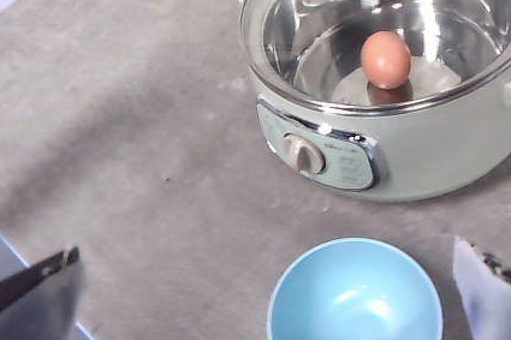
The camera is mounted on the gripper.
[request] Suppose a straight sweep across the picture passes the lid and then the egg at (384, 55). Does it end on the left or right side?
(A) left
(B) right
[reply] A
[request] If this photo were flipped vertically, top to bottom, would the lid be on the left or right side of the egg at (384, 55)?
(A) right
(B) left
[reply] A
